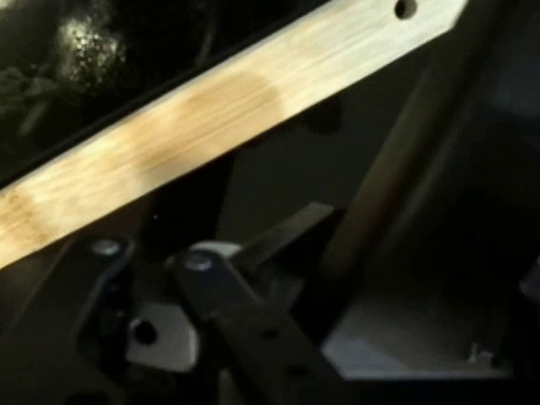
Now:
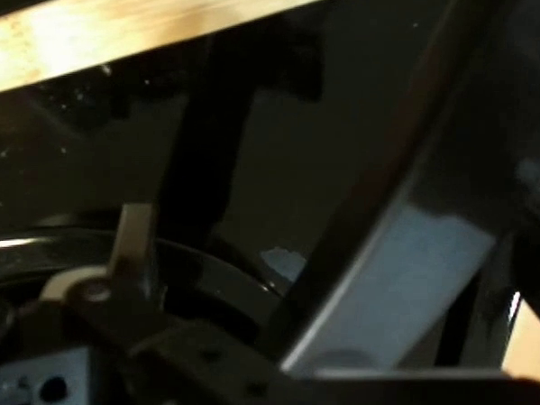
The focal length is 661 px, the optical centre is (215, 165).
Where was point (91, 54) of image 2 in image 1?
[95, 209]
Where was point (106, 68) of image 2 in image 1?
[114, 213]
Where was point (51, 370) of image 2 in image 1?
on the gripper
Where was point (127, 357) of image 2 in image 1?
on the gripper
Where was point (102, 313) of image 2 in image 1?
on the gripper
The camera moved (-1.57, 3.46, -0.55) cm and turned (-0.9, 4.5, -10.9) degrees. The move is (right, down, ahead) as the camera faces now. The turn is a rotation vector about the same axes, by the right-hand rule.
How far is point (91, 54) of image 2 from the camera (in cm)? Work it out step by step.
Same point in image 1: (95, 209)
Lens distortion: small
Without the rotation = (95, 209) rotated by (0.9, -4.5, 10.9) degrees = (36, 170)
Shift in y = 170 - 54 = 116 px
Pixels from centre = 170 - 165 = 5 px
Depth = (focal length * move down - pixels from centre * move ahead) / shift = (661 * 3.46 - 5 * (-0.55)) / 116 = (2287.06 - (-2.75)) / 116 = 2289.81 / 116 = 19.7 cm
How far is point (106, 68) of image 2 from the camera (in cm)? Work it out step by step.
Same point in image 1: (114, 213)
Lens distortion: small
Without the rotation = (114, 213) rotated by (0.9, -4.5, 10.9) degrees = (54, 178)
Shift in y = 178 - 68 = 110 px
Pixels from centre = 178 - 165 = 13 px
Depth = (focal length * move down - pixels from centre * move ahead) / shift = (661 * 3.46 - 13 * (-0.55)) / 110 = (2287.06 - (-7.15)) / 110 = 2294.21 / 110 = 20.9 cm
